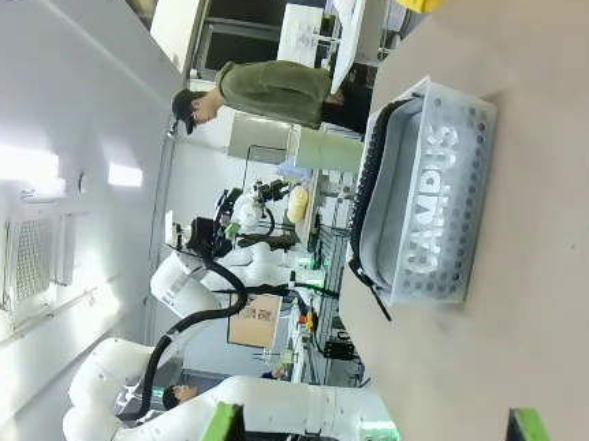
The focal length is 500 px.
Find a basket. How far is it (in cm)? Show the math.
Location: (447, 200)
Opposite edges: (400, 302), (441, 85)
Size in the image = sqrt((441 - 400)^2 + (302 - 85)^2) = 221 px
Actual size ≈ 20.5 cm
Distance from the camera = focal length * actual size / size in the image = 500 * 20.5 / 221 = 46.4 cm
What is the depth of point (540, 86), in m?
0.392
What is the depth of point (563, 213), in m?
0.350
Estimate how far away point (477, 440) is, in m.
0.437
